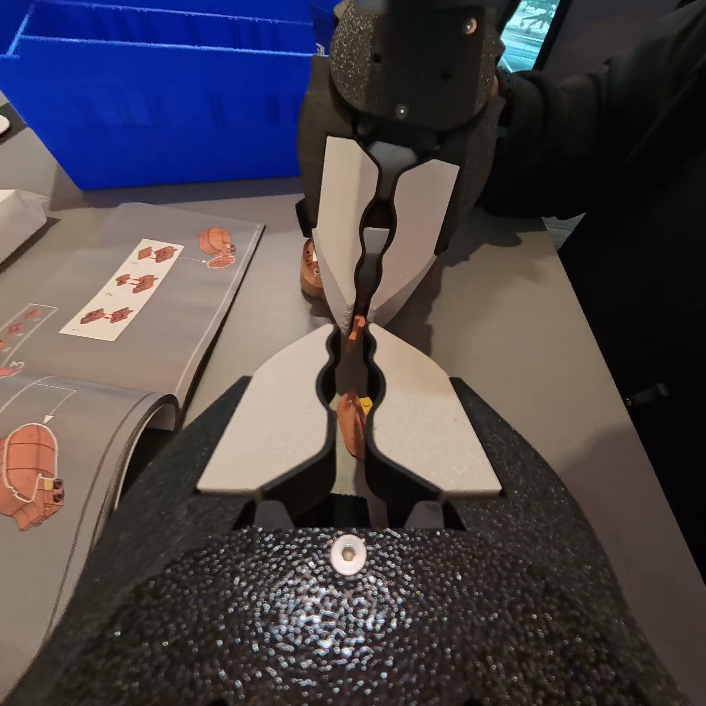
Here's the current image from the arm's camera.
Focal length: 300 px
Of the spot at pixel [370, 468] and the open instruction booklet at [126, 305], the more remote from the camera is the open instruction booklet at [126, 305].
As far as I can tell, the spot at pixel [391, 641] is 0.04 metres from the camera.
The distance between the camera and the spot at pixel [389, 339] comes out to 0.11 metres.
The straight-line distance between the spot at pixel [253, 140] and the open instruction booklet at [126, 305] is 0.19 metres.
